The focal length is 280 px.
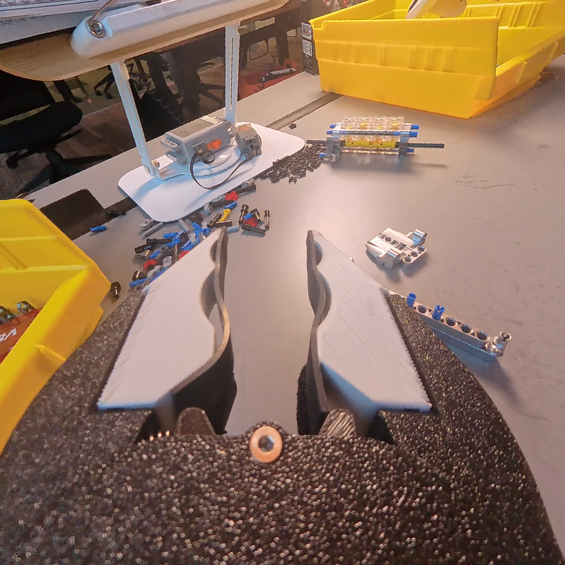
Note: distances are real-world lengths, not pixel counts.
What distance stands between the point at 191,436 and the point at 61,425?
0.027 m

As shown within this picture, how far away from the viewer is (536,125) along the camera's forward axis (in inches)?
12.98

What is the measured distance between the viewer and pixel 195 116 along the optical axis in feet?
7.209

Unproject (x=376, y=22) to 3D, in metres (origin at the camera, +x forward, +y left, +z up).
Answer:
(0.355, -0.122, 0.343)

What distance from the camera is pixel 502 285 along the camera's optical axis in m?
0.204

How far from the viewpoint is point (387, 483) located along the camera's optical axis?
0.165 ft

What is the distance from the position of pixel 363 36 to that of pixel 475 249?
358 millimetres

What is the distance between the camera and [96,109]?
3029 mm

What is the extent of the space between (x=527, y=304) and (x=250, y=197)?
254 mm

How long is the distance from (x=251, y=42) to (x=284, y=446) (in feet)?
7.549

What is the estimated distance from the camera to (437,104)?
0.374 m

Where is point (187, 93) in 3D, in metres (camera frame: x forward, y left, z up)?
(2.117, 0.754, 1.508)

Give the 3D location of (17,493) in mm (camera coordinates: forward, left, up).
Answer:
(50, 46, -36)

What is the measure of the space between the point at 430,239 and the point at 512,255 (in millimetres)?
55

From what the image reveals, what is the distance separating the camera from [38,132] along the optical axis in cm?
135.3

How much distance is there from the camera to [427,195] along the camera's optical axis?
27.7cm

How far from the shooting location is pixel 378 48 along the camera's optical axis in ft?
1.243
